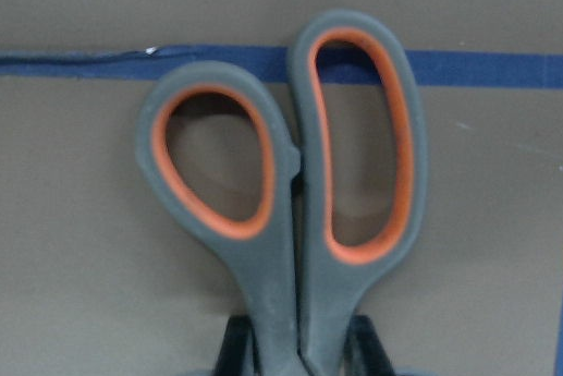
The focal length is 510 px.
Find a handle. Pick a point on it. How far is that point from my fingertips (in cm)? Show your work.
Where the fingertips would meet: pixel (296, 346), depth ≈ 16.0 cm
Handle: pixel (340, 271), depth ≈ 14.2 cm
Forward = object depth - fingertip depth = 14.2 - 16.0 = -1.8 cm
Right of the fingertips ≈ 1.1 cm
Down from the fingertips ≈ -2.8 cm
Distance = sqrt(forward^2 + right^2 + down^2) = sqrt((-1.8)^2 + 1.1^2 + (-2.8)^2) = 3.5 cm
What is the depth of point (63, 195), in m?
0.141
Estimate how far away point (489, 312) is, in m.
0.157
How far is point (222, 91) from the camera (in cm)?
13.7
